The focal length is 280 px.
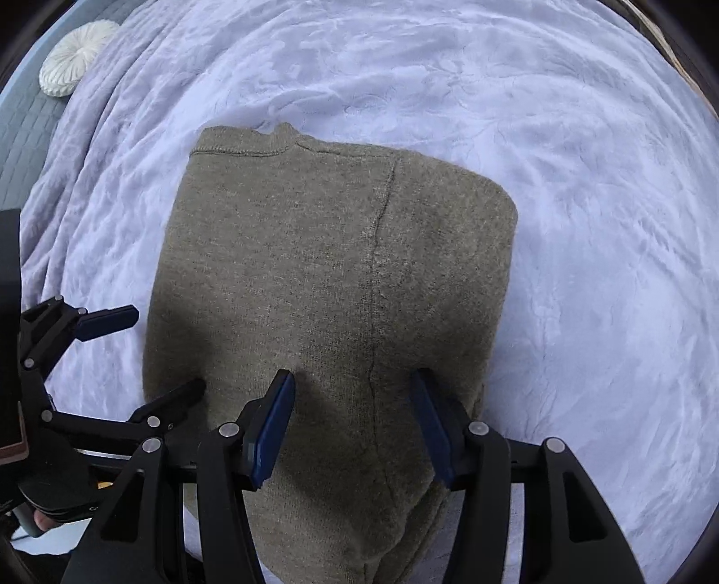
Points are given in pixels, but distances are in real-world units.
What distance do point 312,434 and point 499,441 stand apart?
0.09 meters

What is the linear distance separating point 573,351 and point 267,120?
23.4 cm

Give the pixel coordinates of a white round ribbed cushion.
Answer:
(77,59)

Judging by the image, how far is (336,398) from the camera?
12.5 centimetres

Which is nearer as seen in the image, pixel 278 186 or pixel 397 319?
pixel 397 319

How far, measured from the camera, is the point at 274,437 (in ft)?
0.28

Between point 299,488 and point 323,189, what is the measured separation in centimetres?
16.1

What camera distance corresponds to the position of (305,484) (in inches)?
4.85

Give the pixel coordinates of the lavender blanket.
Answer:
[584, 225]

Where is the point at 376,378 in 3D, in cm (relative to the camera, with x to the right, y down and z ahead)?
(1.1, 3.2, 12.1)

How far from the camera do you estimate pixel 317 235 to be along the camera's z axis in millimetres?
135

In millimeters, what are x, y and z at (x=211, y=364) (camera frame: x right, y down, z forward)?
(-83, 34, 147)

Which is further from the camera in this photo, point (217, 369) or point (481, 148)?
point (217, 369)

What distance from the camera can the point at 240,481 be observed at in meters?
0.06

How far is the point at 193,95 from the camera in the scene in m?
0.19

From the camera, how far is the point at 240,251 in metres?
0.14

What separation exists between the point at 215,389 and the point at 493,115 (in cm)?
23.0

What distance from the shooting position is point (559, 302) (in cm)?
10.8
